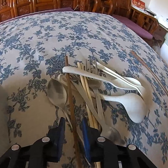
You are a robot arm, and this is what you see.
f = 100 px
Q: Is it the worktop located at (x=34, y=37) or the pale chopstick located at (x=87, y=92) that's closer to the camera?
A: the pale chopstick
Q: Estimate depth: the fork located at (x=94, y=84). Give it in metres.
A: 0.183 meters
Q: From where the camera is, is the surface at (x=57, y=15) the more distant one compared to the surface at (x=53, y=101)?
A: yep
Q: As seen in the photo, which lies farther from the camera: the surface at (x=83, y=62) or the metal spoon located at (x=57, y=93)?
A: the surface at (x=83, y=62)
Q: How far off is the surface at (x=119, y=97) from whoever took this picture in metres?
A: 0.159 meters
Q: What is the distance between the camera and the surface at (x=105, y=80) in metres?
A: 0.187 meters
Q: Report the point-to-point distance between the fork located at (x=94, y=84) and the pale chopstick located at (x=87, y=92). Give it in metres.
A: 0.025 meters
